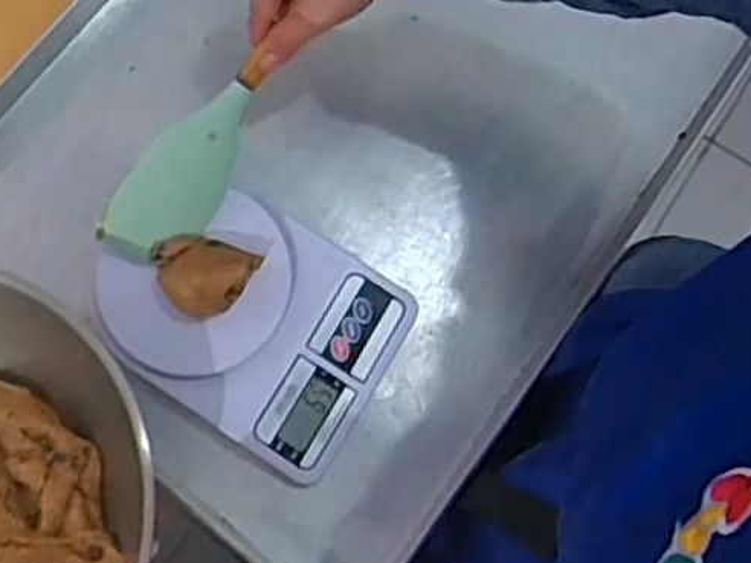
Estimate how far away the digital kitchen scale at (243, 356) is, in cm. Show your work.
Edges: (102, 247), (355, 419)
Actual span ≈ 19.7 cm
Span in the image = √((355 − 102)² + (419 − 247)²) = 306 px
Focal length ≈ 930 px
Depth = focal length × actual span ÷ span in the image = 930 × 19.7 ÷ 306 = 59.9 cm
